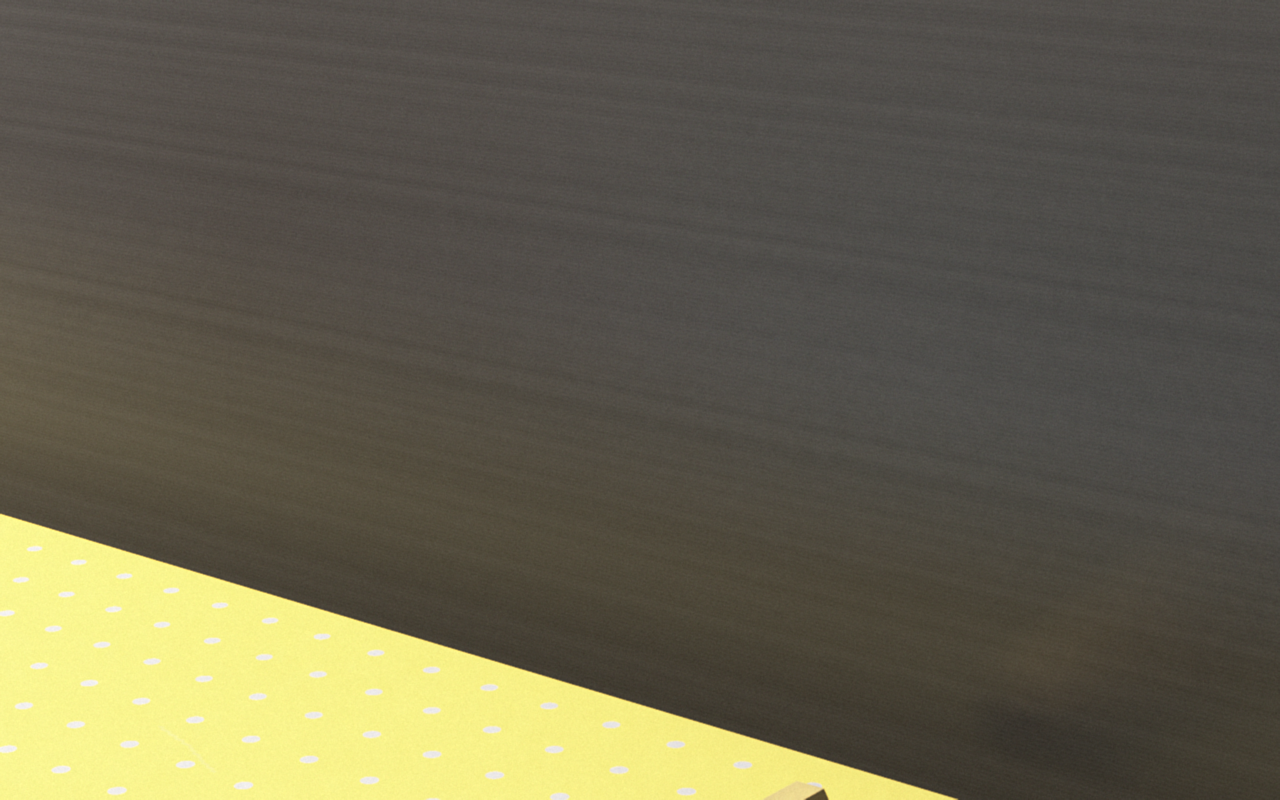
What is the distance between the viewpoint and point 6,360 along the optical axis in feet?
1.802

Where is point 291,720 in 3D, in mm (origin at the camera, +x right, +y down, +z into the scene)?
(-55, 51, 450)

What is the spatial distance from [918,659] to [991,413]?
41 millimetres

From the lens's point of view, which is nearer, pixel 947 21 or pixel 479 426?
pixel 947 21

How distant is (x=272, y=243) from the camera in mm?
491

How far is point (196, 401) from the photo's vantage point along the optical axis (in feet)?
1.684

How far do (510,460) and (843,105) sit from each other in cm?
9.3

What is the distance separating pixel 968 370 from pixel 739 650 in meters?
0.066

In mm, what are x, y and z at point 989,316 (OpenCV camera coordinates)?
(48, -12, 394)

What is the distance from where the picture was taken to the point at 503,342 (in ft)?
1.504

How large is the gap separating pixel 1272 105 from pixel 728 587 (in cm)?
12.2

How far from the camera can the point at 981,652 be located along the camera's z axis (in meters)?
0.407

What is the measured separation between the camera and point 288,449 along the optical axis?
499mm

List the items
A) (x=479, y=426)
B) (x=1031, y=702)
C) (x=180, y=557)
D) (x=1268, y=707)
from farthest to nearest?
(x=180, y=557) > (x=479, y=426) > (x=1031, y=702) > (x=1268, y=707)

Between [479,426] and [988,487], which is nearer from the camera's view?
[988,487]

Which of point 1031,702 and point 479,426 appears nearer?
point 1031,702

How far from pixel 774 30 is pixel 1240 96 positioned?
76 millimetres

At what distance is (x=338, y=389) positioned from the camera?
0.487 metres

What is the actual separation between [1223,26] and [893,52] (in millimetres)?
52

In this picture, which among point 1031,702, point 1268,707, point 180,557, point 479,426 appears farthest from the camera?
point 180,557

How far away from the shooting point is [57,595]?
0.512m

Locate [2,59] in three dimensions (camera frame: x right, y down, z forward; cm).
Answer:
(-11.9, -6.4, 53.1)

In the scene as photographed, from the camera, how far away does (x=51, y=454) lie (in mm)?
546
